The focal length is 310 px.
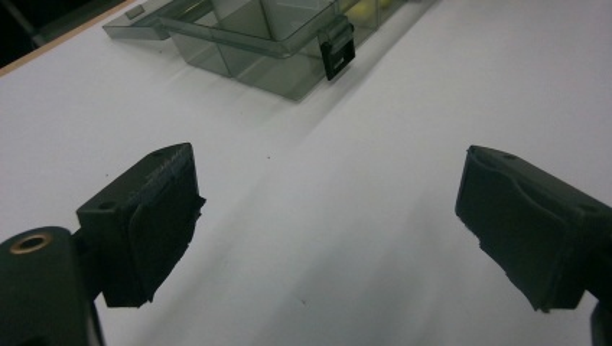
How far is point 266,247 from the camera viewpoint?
0.138 metres

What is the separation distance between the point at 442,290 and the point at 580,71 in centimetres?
15.2

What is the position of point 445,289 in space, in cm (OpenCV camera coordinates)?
(5.1, 4.2, 11.3)

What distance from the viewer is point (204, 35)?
8.05 inches

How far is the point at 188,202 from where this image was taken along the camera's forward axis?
0.090 metres

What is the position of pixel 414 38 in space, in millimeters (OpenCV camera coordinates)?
(78, -95, 220)

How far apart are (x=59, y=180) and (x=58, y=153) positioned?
3.2 centimetres

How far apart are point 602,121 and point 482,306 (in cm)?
11.3

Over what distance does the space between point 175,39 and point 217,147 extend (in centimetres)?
11.3

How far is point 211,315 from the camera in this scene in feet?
0.401

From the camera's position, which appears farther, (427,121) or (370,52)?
(370,52)

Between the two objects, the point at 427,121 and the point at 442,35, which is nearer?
the point at 427,121

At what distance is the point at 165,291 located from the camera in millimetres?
132

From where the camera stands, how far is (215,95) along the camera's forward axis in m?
0.223

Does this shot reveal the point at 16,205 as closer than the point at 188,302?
No

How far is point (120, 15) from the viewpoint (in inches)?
14.64

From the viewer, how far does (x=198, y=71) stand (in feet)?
0.822

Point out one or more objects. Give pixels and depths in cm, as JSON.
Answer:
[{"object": "box", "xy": [246, 36], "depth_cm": 17.8}]
